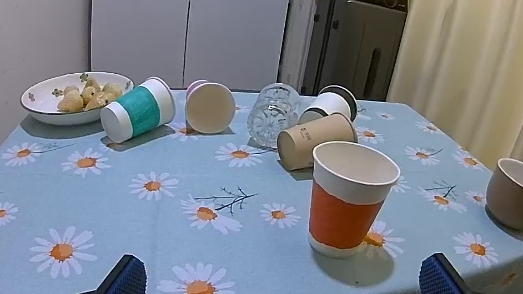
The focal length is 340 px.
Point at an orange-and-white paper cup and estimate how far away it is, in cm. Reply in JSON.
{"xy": [350, 203], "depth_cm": 27.7}
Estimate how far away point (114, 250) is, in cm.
27.3
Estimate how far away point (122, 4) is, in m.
1.424
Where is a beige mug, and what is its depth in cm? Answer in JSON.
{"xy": [519, 193], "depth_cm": 36.0}
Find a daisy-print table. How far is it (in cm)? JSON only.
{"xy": [106, 203], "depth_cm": 32.6}
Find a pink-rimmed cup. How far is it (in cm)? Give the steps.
Position in the image: (210, 107)
Edge pixels: (207, 134), (213, 82)
Size in pixels = √((213 - 207)² + (134 - 82)²) = 52 px
Actual size ≈ 7.7 cm
Distance from the camera = focal length · actual size / size in pixels = 340 · 7.7 / 52 = 50.3 cm
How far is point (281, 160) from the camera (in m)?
0.463
